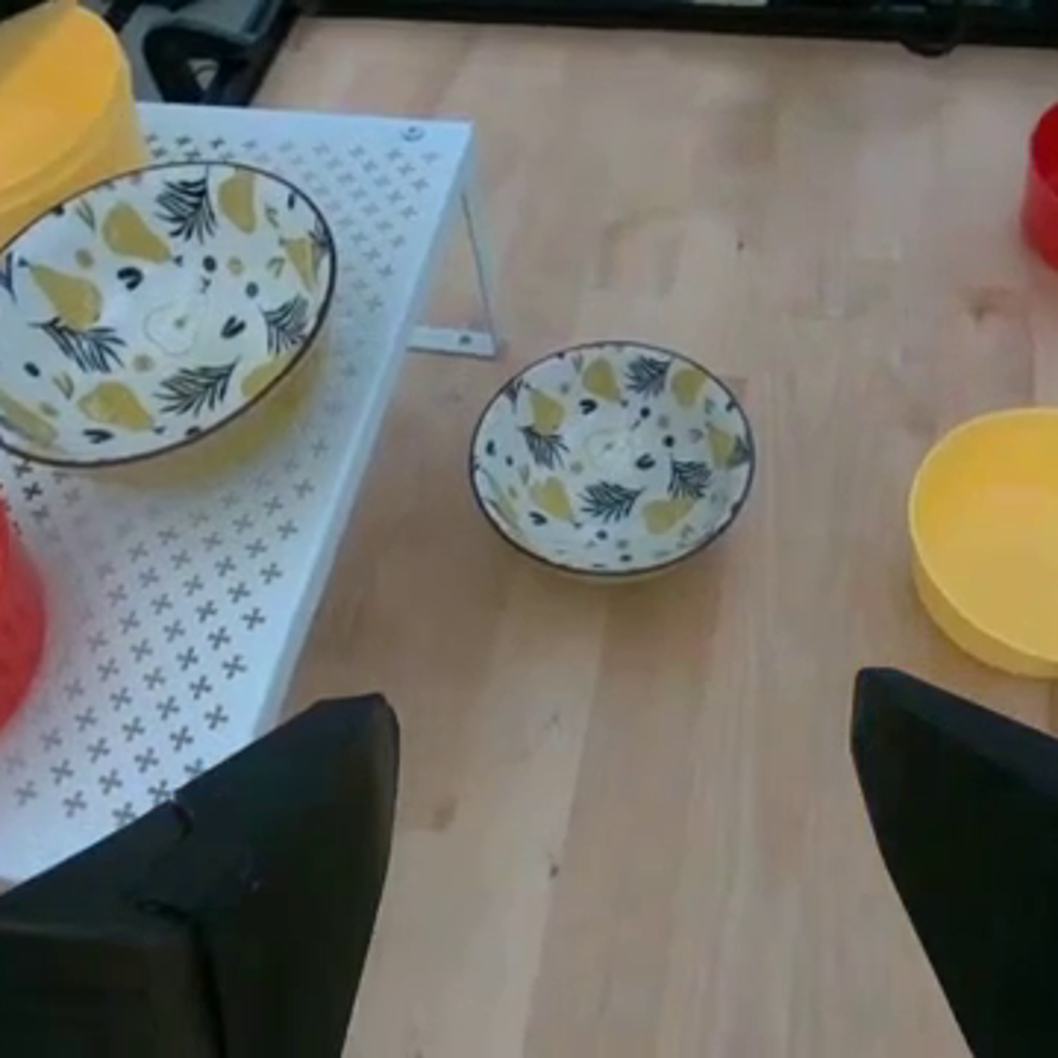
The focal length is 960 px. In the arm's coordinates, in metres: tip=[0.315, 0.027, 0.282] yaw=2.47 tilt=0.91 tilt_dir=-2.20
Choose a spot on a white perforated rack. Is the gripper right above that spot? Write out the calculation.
White perforated rack: at (218, 636)
Going straight down, the gripper lands at: (609, 996)
Gap right in the picture ≈ -0.114 m
Gap up in the picture ≈ 0.086 m
Picture right, in the arm's axes = (cos(yaw), sin(yaw)) = (cos(2.47), sin(2.47)) = (-0.783, 0.622)
Picture up, in the arm's axes = (-sin(yaw), cos(yaw)) = (-0.622, -0.783)
Move = gap right × picture right + gap up × picture up = -0.114 × (-0.783, 0.622) + 0.086 × (-0.622, -0.783) = (0.036, -0.138) m
Target = tip + move = (0.315, 0.027) + (0.036, -0.138) = (0.351, -0.111) m
Distance to move = √(0.036² + (-0.138)²) = 0.143 m
Lined up (within 0.02 m)? 0.143 ≥ 0.02, so no
